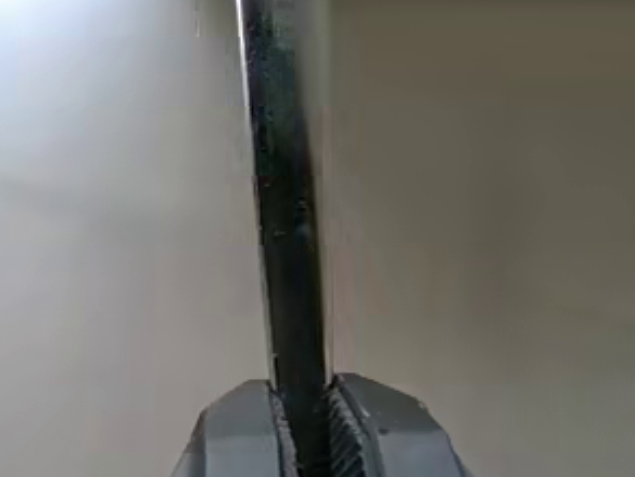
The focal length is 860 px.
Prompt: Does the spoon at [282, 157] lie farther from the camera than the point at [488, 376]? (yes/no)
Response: No

